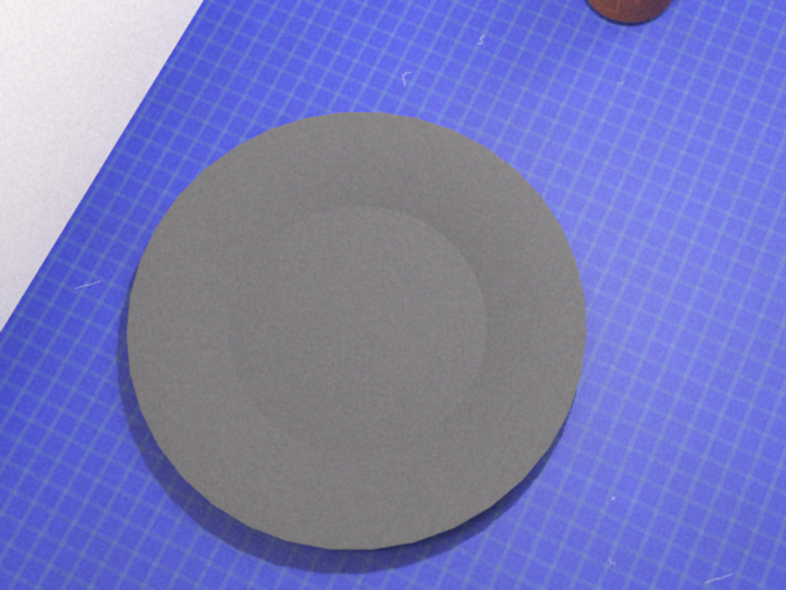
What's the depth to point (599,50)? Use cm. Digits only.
67.0
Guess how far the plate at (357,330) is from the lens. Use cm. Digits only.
61.5
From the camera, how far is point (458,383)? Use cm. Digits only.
60.4
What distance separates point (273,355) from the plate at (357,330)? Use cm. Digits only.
4.5
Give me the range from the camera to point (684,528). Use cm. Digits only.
58.1
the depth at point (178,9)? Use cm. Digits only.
66.3
